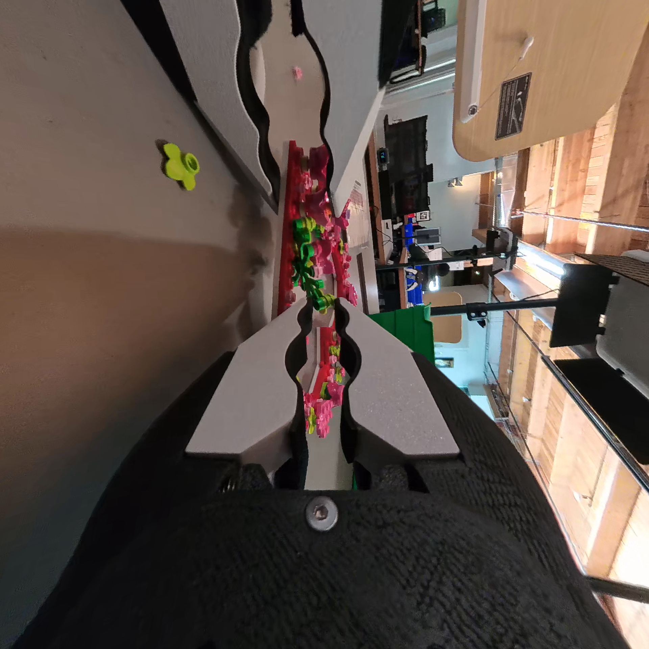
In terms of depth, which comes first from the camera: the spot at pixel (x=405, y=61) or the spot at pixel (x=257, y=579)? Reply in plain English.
The spot at pixel (x=257, y=579) sits closer.
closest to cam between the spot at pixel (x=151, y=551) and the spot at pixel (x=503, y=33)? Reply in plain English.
the spot at pixel (x=151, y=551)
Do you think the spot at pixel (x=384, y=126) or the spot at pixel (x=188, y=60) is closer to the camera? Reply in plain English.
The spot at pixel (x=188, y=60) is closer to the camera.
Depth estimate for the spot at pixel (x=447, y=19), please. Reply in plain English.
Somewhere near 196.8 inches.
